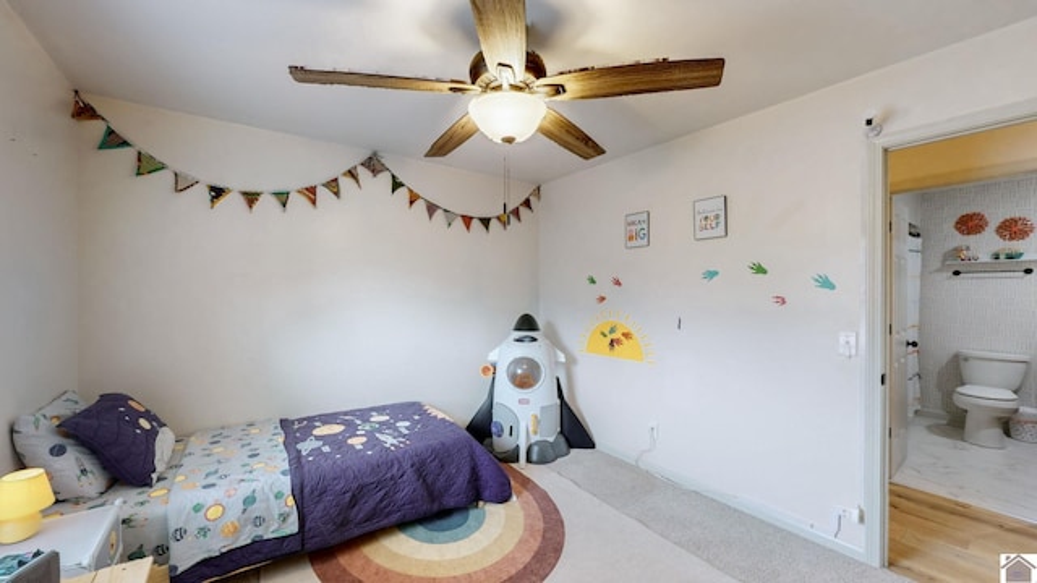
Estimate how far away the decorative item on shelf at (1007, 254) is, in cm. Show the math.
Edge pixels: (991, 253), (1024, 253)
Real size ≈ 29.6 cm
Size in pixels = 1024 − 991 = 33 px
Focal length ≈ 410 px
Depth = focal length × real size / size in pixels = 410 × 29.6 / 33 = 367.8 cm
